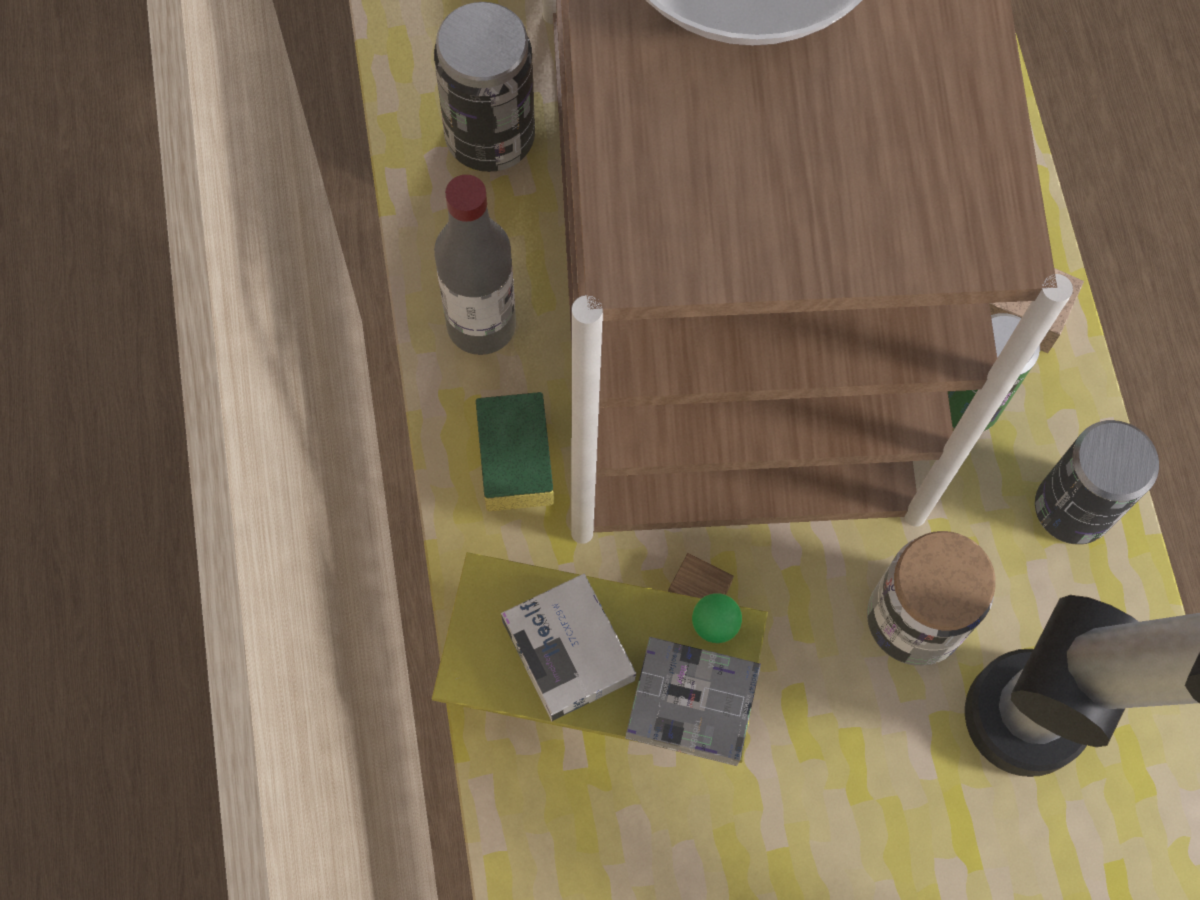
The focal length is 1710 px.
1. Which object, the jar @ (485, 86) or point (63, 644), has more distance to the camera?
point (63, 644)
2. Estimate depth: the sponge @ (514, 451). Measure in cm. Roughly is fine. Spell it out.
one hundred thirty-eight centimetres
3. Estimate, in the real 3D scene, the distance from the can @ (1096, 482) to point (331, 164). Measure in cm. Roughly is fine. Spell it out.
one hundred fifty-two centimetres
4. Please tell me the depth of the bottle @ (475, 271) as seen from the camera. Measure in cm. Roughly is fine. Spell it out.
one hundred thirty-one centimetres
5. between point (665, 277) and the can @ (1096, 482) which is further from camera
the can @ (1096, 482)
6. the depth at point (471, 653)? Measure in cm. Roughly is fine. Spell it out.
one hundred twenty-seven centimetres
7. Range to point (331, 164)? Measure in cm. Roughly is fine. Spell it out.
two hundred fifty-two centimetres
